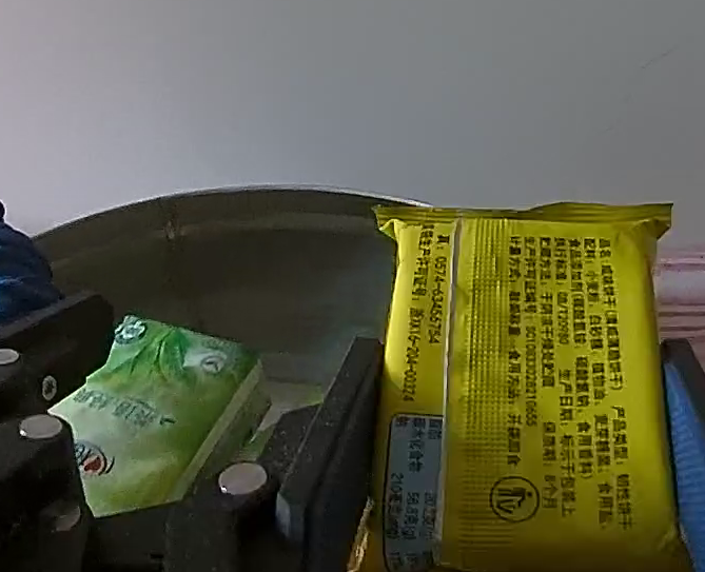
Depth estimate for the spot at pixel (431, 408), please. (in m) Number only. 0.106
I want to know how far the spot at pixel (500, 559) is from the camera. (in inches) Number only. 3.6
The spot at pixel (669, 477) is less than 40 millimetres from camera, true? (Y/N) N.
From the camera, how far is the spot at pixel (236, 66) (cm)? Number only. 40.0
